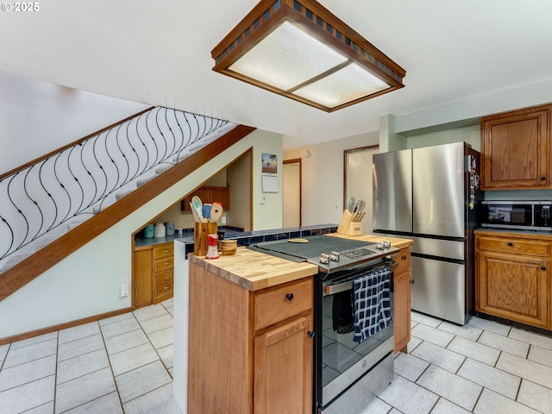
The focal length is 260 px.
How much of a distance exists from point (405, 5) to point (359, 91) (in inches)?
28.2

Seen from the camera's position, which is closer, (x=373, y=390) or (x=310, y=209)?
(x=373, y=390)

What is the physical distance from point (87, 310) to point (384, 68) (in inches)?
143

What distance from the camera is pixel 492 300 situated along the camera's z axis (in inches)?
103

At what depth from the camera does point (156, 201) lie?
3102 millimetres

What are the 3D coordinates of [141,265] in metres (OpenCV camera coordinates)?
(-1.61, 0.70, 3.07)

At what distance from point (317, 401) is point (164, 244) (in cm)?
259

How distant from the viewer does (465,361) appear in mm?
2035

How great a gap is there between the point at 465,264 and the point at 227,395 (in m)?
2.56

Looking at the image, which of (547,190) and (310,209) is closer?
(547,190)

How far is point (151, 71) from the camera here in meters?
2.20

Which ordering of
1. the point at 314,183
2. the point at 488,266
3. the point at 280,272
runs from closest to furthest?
the point at 280,272 < the point at 488,266 < the point at 314,183

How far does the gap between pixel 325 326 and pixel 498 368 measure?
5.53 ft

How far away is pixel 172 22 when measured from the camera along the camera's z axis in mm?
1597

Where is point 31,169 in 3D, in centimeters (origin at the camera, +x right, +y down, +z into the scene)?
(-280, -43, 292)

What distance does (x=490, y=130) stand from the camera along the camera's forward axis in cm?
272

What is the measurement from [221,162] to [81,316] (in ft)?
7.81

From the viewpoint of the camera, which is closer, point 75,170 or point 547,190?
point 547,190

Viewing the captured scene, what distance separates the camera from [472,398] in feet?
5.45

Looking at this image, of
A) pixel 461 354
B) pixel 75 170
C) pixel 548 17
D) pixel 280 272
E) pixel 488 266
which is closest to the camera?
pixel 280 272

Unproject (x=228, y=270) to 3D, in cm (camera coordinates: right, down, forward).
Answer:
(-21, 29, 116)

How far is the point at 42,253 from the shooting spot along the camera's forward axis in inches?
96.8

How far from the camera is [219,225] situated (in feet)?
15.1
